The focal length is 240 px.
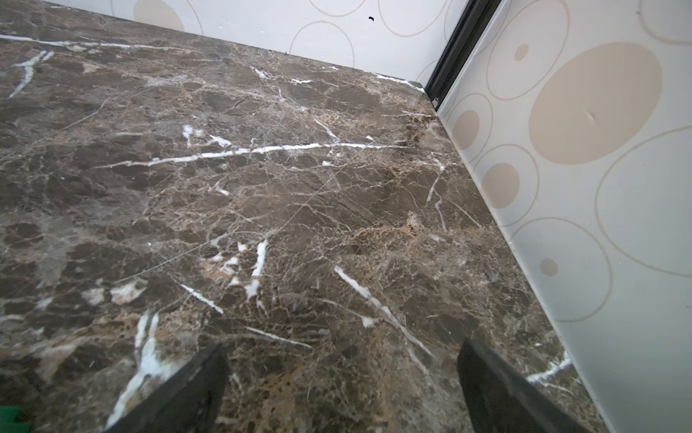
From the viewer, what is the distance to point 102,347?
0.405 ft

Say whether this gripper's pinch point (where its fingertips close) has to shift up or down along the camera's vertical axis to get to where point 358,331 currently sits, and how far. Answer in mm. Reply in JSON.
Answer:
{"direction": "down", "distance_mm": 21}

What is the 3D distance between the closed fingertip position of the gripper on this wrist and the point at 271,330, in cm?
7.2

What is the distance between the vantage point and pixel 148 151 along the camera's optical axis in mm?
195

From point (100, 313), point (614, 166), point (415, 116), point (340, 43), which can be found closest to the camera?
point (100, 313)

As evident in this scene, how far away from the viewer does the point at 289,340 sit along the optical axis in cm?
14.7

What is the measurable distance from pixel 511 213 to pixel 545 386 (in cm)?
19.6

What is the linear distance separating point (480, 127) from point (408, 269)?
0.930 ft

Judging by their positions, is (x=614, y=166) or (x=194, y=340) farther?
(x=614, y=166)

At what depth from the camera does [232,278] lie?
6.24 inches

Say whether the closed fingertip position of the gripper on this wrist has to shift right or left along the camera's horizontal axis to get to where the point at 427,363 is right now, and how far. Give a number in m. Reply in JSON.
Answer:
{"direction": "right", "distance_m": 0.054}

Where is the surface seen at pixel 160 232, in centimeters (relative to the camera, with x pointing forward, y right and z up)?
(16.2, -12.5, -1.0)

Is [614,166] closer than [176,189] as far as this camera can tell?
No

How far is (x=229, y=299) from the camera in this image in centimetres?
15.1

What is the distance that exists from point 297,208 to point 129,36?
0.921ft

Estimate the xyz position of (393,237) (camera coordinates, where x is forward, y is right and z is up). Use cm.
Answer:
(21.0, 4.1, -1.8)

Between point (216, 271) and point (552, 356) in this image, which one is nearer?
point (216, 271)

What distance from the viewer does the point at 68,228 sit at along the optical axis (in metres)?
0.150

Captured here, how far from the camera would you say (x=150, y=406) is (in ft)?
0.205

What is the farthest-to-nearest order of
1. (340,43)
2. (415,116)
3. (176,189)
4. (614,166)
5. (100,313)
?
(340,43) → (415,116) → (614,166) → (176,189) → (100,313)

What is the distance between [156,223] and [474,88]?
44.2 cm

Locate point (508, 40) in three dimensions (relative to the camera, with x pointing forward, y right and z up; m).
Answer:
(0.332, 0.224, 0.224)

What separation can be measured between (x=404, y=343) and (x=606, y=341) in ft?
0.689

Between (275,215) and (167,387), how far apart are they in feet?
0.431

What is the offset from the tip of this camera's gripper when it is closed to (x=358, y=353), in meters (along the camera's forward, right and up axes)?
(0.058, 0.007, -0.030)

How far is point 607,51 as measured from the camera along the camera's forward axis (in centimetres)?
23.2

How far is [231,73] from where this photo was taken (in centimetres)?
28.2
